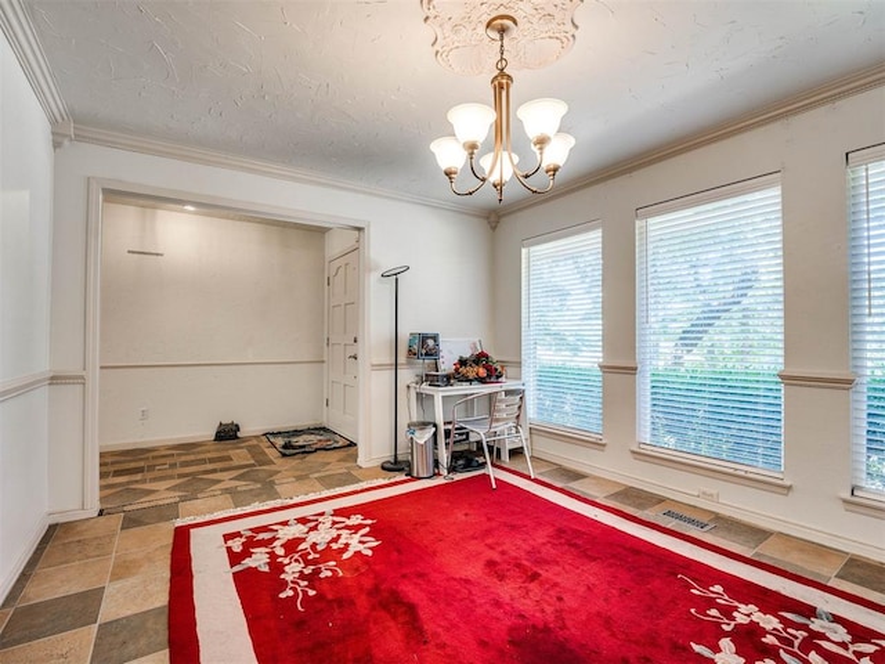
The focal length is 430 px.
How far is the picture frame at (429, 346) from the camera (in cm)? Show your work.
Edge pixels: (429, 332), (429, 359)
True span: about 26.1 cm
Apparent span = 359 - 332 = 27 px
Depth = focal length * true span / apparent span = 430 * 26.1 / 27 = 415.7 cm
